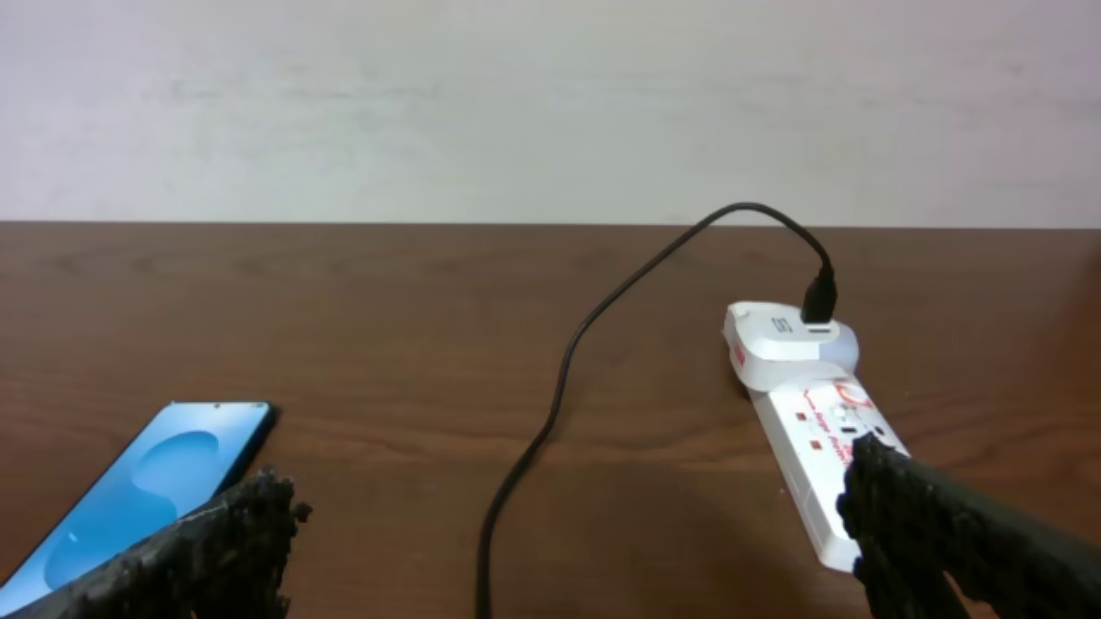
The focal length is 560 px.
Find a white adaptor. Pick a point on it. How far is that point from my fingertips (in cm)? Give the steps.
Where the fingertips would meet: pixel (543, 512), depth ≈ 9.5 cm
White adaptor: pixel (793, 358), depth ≈ 32.6 cm
Ahead = object depth − fingertip depth = 32.6 − 9.5 = 23.1 cm
Right of the fingertips ≈ 14.6 cm
Down from the fingertips ≈ -0.5 cm
Total distance = √(ahead² + right² + down²) = √(23.1² + 14.6² + (-0.5)²) = 27.3 cm
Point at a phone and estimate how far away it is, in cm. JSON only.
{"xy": [184, 458], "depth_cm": 32.0}
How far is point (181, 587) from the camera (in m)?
0.067
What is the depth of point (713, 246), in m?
0.577
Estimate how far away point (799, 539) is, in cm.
27.9
